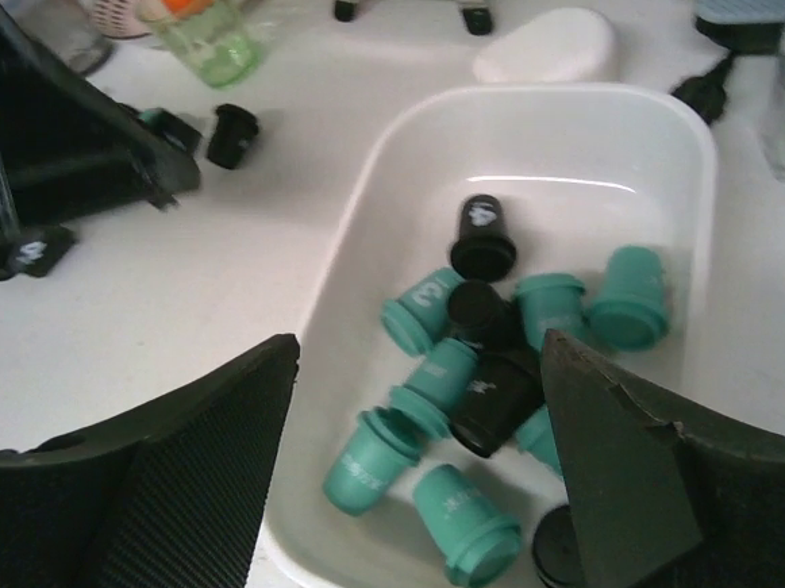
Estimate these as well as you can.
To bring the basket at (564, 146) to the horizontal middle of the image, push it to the left.
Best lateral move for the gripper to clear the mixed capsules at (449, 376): left.
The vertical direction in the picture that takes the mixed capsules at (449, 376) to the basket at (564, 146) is up.
